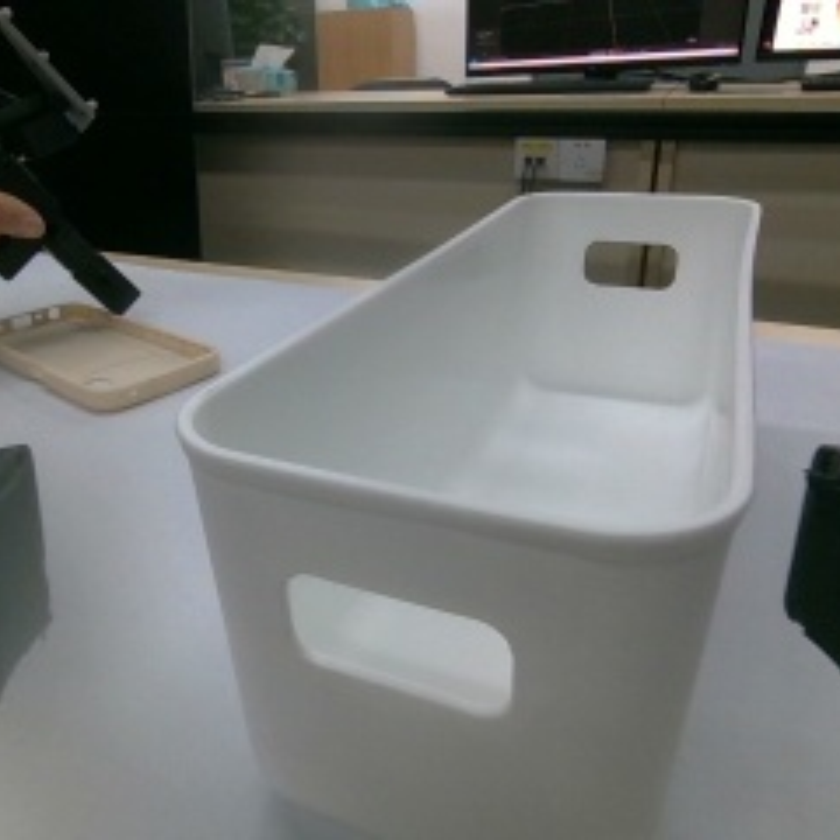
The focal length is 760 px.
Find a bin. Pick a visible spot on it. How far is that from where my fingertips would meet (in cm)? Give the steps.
Where the fingertips would meet: at (405, 462), depth ~ 11.2 cm
Bin: at (516, 460), depth ~ 32.6 cm
Ahead = object depth - fingertip depth = 32.6 - 11.2 = 21.4 cm
Right of the fingertips ~ 6.4 cm
Down from the fingertips ~ 1.1 cm
Distance = sqrt(ahead**2 + right**2 + down**2) = sqrt(21.4**2 + 6.4**2 + 1.1**2) = 22.4 cm
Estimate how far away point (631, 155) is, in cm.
142.3
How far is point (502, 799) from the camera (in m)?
0.140
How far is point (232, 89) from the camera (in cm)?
203.5
